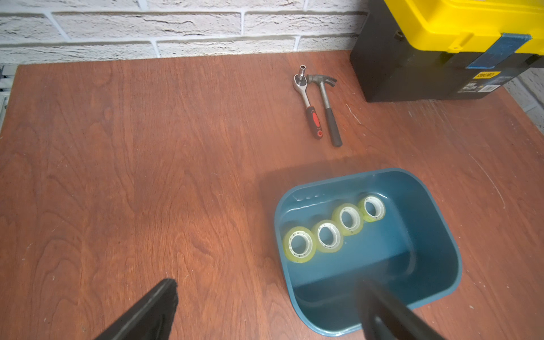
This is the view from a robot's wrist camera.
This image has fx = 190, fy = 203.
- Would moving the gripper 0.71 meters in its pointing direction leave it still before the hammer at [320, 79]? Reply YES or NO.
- NO
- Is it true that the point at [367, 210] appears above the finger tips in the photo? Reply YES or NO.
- YES
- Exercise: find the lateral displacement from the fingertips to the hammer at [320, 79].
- right by 0.114 meters
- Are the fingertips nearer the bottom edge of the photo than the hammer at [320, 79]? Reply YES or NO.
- YES
